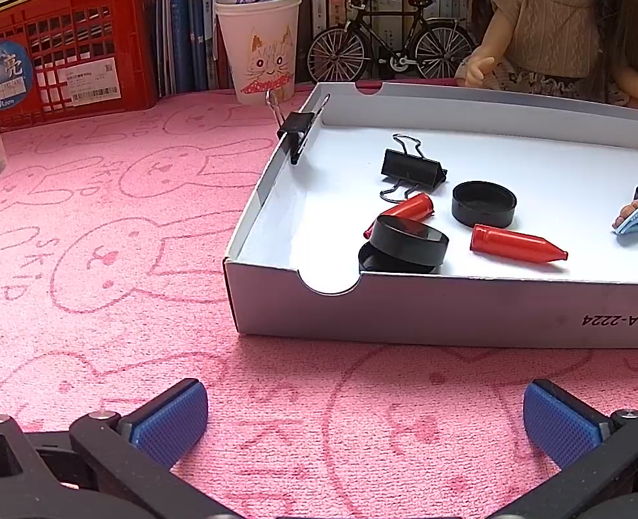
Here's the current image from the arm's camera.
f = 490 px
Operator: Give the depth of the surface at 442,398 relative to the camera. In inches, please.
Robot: 6.2 inches from the camera.
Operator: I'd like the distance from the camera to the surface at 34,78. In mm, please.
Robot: It's 438 millimetres away.
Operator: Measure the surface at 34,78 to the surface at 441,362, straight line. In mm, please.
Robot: approx 502 millimetres
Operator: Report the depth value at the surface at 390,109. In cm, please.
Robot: Estimated at 35.1 centimetres.
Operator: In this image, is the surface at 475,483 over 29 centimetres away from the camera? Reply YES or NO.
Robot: NO
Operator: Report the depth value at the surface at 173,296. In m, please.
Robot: I'd estimate 0.210 metres.
